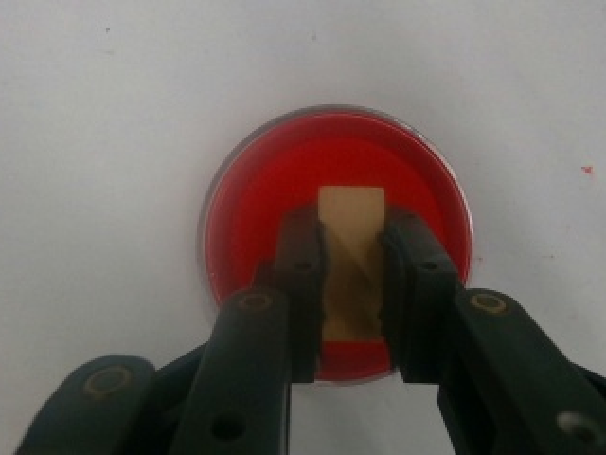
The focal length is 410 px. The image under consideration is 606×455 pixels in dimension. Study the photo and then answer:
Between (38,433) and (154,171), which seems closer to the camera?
(38,433)

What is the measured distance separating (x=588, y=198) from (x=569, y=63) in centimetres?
4.6

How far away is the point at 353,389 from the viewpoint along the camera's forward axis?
13.2cm

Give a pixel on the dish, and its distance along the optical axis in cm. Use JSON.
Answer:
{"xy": [258, 201], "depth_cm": 11.8}

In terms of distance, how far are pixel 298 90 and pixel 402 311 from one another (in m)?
0.08

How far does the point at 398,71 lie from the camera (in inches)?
5.22

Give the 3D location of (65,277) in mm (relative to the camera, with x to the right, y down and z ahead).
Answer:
(-72, 15, 125)

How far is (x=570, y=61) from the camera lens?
0.14 metres

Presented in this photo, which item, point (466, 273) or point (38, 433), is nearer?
point (38, 433)

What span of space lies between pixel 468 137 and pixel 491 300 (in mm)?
79

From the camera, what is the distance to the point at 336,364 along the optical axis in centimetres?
11.4

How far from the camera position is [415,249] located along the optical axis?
0.08m

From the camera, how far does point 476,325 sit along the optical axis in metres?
0.07

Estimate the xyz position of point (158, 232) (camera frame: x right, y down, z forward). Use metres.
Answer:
(-0.044, 0.001, 0.127)

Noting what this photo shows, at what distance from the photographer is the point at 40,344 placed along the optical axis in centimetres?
12.5

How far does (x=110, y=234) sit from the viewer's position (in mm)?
126

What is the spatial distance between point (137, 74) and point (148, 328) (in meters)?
0.08

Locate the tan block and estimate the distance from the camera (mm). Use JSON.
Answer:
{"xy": [349, 213], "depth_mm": 93}
